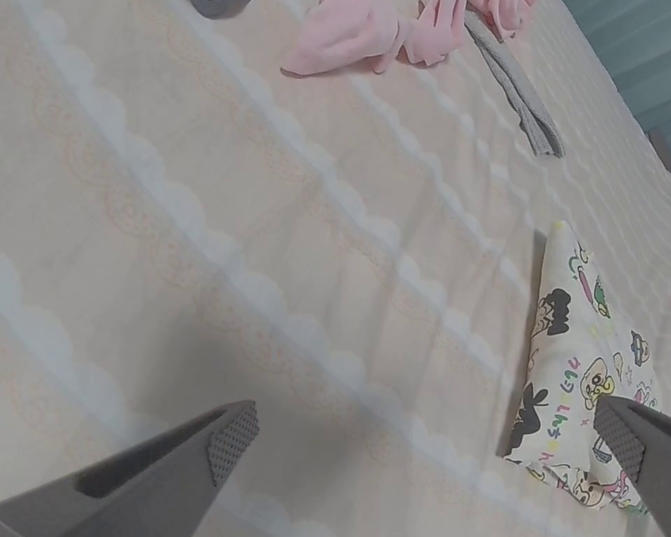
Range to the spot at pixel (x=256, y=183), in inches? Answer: 7.2
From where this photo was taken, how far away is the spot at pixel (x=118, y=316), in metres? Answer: 0.141
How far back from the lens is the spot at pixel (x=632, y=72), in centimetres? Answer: 99.6
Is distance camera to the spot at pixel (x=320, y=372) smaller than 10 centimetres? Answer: nope
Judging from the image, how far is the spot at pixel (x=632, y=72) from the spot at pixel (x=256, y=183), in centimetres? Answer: 162.7
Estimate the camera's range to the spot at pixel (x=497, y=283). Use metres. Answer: 0.264
